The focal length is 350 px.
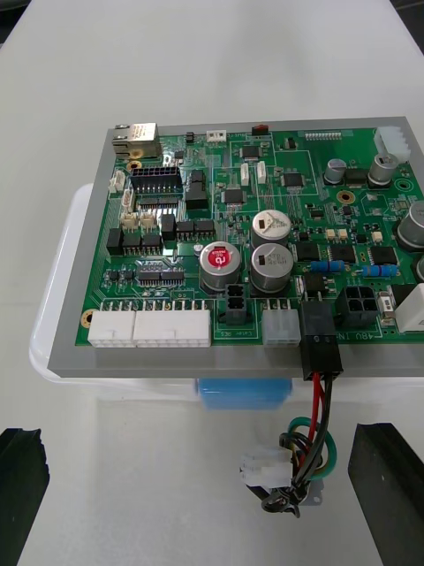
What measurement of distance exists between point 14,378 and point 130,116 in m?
0.38

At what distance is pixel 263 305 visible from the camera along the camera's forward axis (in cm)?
15.5

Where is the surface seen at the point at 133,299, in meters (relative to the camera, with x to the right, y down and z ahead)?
(-0.035, 0.008, 0.161)

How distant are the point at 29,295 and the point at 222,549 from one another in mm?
281

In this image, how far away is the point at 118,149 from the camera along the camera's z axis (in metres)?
0.20

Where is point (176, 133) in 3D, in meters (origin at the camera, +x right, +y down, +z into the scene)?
(-0.021, -0.095, 0.222)

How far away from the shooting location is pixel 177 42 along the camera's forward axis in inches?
23.59

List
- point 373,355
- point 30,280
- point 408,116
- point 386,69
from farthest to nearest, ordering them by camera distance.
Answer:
point 386,69 > point 408,116 > point 30,280 > point 373,355

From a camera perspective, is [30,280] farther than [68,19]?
No

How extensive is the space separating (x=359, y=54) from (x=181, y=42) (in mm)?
297

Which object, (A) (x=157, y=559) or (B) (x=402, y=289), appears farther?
(A) (x=157, y=559)

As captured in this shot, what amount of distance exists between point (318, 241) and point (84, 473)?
0.24 meters

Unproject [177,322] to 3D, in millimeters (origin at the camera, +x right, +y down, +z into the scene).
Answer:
(-13, 17, 144)

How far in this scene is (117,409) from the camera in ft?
0.94

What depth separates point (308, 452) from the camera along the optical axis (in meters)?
0.14

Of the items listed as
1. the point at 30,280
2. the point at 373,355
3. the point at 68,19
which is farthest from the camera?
the point at 68,19

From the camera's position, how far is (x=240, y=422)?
276 mm

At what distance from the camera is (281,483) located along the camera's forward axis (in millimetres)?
143

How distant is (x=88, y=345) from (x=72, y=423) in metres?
0.17

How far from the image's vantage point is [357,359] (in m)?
0.14

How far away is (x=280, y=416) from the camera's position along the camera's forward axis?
0.28 m

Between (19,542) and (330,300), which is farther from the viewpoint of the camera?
(330,300)

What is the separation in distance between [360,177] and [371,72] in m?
0.45
